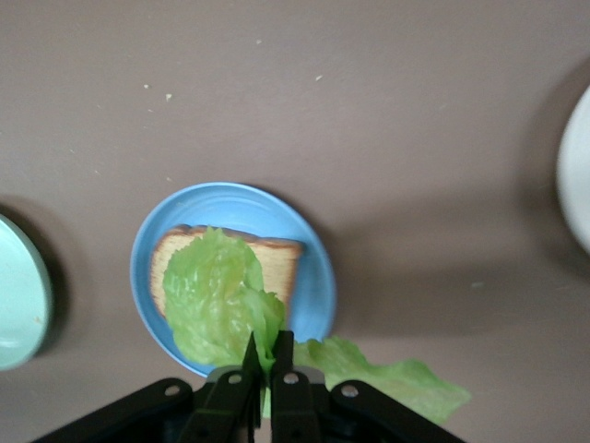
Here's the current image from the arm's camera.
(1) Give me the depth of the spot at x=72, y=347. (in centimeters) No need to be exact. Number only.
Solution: 43
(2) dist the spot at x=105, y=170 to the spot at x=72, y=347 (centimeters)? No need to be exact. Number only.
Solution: 23
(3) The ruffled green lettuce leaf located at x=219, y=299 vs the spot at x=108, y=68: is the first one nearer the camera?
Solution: Yes.
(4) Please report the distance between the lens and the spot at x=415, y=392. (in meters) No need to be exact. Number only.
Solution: 0.17
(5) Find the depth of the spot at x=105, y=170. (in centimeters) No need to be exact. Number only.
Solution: 37
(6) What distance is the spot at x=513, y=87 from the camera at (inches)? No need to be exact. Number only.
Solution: 11
